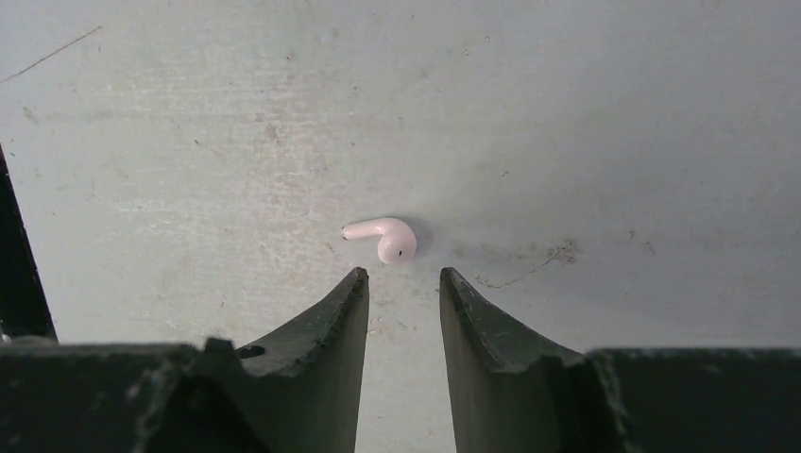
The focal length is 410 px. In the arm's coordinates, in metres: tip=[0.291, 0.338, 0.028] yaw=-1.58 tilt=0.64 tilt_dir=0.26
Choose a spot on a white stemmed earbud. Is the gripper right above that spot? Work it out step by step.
White stemmed earbud: at (399, 241)
Going straight down, the gripper lands at: (410, 259)
Offset right in the image ≈ -0.004 m
Offset up in the image ≈ 0.009 m
Image right, in the arm's axes = (cos(yaw), sin(yaw)) = (cos(-1.58), sin(-1.58)) = (-0.009, -1.000)
Image up, in the arm's axes = (-sin(yaw), cos(yaw)) = (1.000, -0.009)
Move = offset right × image right + offset up × image up = -0.004 × (-0.009, -1.000) + 0.009 × (1.000, -0.009) = (0.009, 0.004) m
New position = tip + move = (0.291, 0.338) + (0.009, 0.004) = (0.300, 0.342) m
Distance to move = √(0.009² + 0.004²) = 0.010 m
Lined up (within 0.02 m)? 0.010 < 0.02, so yes
